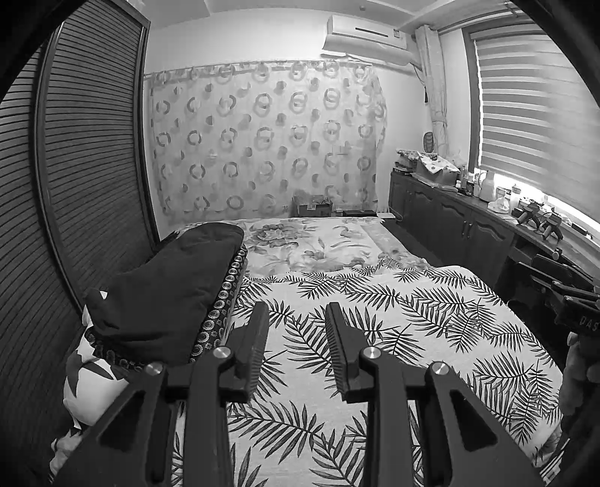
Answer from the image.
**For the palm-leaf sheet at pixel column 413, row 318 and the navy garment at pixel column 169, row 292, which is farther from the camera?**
The palm-leaf sheet

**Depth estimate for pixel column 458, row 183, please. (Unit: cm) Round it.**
155 centimetres

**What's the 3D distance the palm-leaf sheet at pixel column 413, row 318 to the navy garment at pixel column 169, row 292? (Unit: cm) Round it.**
38 centimetres

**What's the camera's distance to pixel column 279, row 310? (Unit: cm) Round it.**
38 centimetres

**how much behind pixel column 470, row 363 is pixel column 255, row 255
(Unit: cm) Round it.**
88 centimetres

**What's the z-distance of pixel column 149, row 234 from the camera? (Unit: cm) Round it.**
114 centimetres

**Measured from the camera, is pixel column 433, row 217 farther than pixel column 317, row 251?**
Yes

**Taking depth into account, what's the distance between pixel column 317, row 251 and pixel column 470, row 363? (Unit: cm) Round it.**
95 centimetres

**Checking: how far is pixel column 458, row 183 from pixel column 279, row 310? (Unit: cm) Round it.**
193 centimetres

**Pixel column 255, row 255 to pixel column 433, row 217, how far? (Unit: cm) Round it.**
146 centimetres

